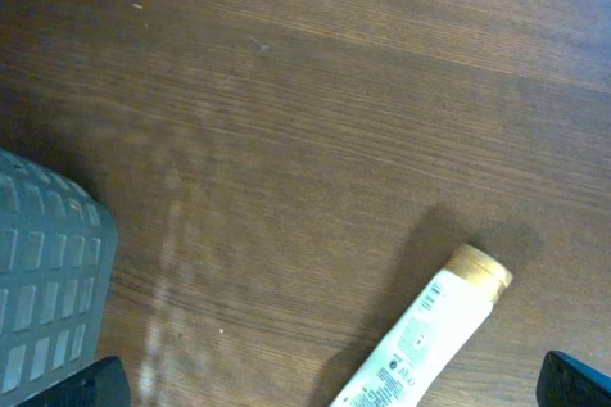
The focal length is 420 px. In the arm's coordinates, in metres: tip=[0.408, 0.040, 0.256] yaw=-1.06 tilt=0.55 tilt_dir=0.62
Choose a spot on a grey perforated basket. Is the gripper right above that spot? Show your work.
Grey perforated basket: pixel (19, 233)
Where the gripper would land: (352, 300)
Offset right in the picture ≈ -0.187 m
Offset up in the picture ≈ 0.044 m
Picture right, in the arm's axes = (cos(yaw), sin(yaw)) = (cos(-1.06), sin(-1.06)) = (0.489, -0.872)
Picture up, in the arm's axes = (-sin(yaw), cos(yaw)) = (0.872, 0.489)
Move = offset right × picture right + offset up × picture up = -0.187 × (0.489, -0.872) + 0.044 × (0.872, 0.489) = (-0.053, 0.185) m
Target = tip + move = (0.408, 0.040) + (-0.053, 0.185) = (0.355, 0.225) m
Distance to move = √((-0.053)² + 0.185²) = 0.192 m
Lined up (within 0.02 m)? 0.192 ≥ 0.02, so no
